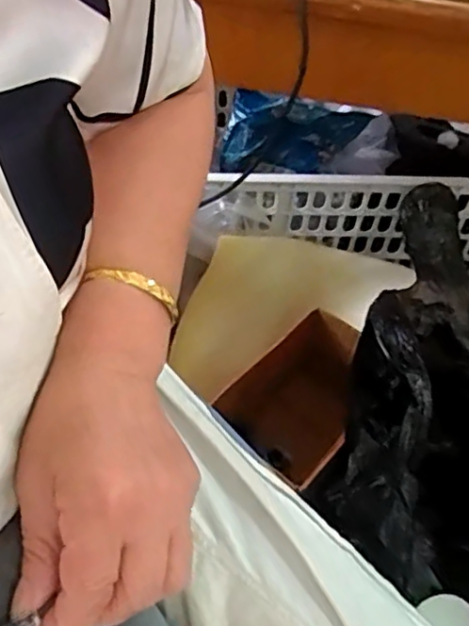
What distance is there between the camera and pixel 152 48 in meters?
0.319

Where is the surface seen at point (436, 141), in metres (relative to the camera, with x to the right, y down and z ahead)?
(0.295, -0.251, 0.932)

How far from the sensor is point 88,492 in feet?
0.869

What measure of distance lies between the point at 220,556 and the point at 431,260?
57.6 cm

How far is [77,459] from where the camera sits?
0.900ft

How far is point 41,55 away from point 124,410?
0.159 meters

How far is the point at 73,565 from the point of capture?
0.872ft

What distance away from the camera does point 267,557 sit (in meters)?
0.355

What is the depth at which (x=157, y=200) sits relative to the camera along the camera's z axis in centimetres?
35.5

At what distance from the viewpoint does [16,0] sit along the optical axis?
20.2 cm

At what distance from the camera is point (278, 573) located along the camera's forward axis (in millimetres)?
349

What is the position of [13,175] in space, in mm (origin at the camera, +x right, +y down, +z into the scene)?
(-75, -47, 210)

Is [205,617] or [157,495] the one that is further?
[205,617]

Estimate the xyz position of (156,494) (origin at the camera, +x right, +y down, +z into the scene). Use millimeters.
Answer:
(-34, 78, 277)

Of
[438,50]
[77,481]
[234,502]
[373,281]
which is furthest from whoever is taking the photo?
[373,281]

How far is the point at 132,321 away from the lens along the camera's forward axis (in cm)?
32.7

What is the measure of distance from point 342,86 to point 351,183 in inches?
10.12

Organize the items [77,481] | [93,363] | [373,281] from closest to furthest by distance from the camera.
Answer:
[77,481], [93,363], [373,281]

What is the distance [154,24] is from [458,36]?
360 millimetres

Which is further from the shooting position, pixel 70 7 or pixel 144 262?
pixel 144 262

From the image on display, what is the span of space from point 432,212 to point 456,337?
0.202 metres

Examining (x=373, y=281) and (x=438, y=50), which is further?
(x=373, y=281)

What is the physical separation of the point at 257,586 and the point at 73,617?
109 millimetres
